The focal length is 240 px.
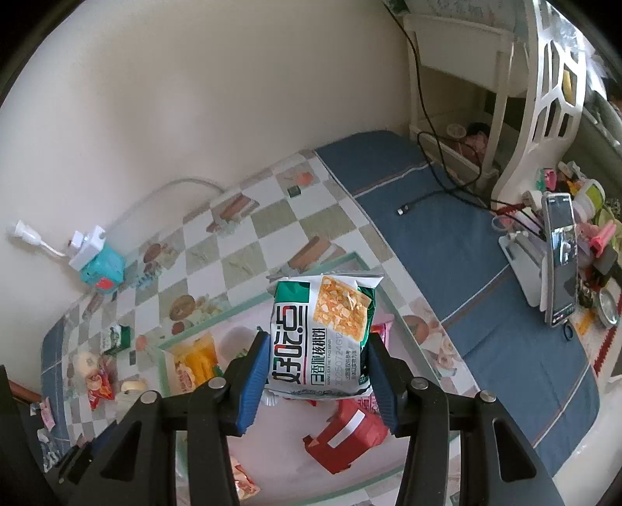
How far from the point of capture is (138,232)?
39.5 centimetres

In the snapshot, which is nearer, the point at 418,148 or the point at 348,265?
the point at 348,265

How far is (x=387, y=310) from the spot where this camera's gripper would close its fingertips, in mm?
138

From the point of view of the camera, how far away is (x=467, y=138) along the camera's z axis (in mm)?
401

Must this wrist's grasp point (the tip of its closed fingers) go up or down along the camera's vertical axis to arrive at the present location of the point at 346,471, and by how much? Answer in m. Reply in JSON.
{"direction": "down", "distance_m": 0.162}

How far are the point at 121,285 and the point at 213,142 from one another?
34.3 centimetres

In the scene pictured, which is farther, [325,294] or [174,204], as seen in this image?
[174,204]

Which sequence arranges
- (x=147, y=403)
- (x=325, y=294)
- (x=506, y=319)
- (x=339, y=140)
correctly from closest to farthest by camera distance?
(x=147, y=403), (x=325, y=294), (x=506, y=319), (x=339, y=140)

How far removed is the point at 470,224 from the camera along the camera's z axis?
0.29 metres

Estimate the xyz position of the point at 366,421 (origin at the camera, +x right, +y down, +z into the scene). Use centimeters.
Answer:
(4.2, 12.1, 16.8)

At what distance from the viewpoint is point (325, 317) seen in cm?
11.3

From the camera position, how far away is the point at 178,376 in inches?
8.55

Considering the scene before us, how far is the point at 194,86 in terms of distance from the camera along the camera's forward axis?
0.822 feet

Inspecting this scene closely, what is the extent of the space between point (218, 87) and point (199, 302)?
340mm

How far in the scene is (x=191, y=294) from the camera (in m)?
0.33

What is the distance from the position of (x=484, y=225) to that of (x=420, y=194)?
111mm

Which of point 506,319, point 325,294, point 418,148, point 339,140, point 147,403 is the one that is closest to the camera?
point 147,403

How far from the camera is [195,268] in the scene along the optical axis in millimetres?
347

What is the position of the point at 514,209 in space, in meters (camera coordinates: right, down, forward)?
(0.315, -0.103, 0.269)

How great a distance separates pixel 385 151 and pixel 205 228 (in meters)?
0.36

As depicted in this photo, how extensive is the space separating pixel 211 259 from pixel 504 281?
423 millimetres

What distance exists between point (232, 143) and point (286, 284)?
366 mm

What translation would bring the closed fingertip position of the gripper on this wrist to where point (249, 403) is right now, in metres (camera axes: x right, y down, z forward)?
(-0.024, 0.009, -0.055)

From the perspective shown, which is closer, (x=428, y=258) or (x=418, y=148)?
(x=428, y=258)

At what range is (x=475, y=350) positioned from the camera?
8.37 inches

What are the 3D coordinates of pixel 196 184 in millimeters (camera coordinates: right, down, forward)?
(-225, -171, 392)

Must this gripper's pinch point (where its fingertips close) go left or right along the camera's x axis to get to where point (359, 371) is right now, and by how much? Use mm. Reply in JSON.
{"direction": "right", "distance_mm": 19}
